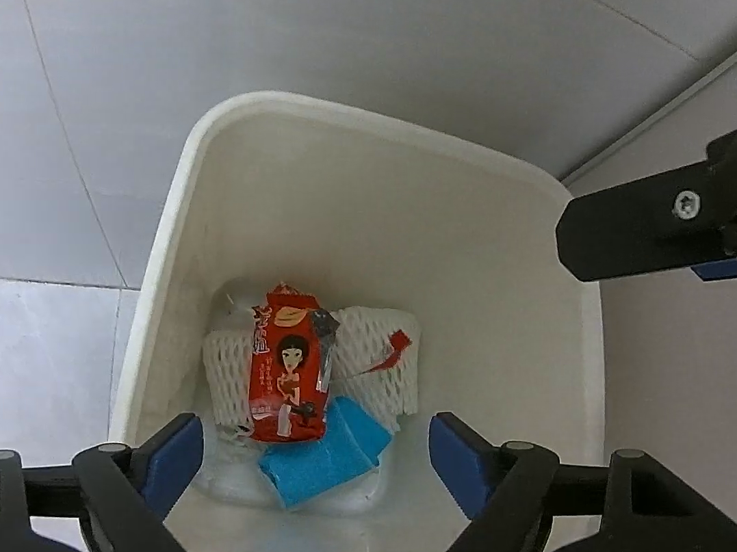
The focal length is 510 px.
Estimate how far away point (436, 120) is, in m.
0.28
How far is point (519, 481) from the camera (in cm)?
8.2
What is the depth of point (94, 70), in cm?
23.4
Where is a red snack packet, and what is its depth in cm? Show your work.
Location: (295, 331)
Endpoints: (287, 441), (296, 290)
Span in pixels = √((296 − 287)² + (441 − 290)²) = 151 px
Actual span ≈ 11.9 cm
Depth = focal length × actual span ÷ span in pixels = 510 × 11.9 ÷ 151 = 40.2 cm
